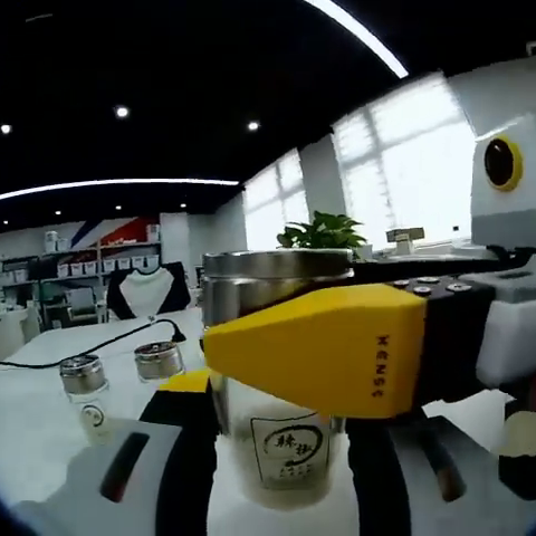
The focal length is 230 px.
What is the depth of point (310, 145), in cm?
303.5
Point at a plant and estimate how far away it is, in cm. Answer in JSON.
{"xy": [323, 232], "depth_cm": 95.2}
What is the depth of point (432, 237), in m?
1.989
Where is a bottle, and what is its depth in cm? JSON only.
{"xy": [281, 441], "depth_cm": 7.6}
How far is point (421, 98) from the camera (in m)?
1.717
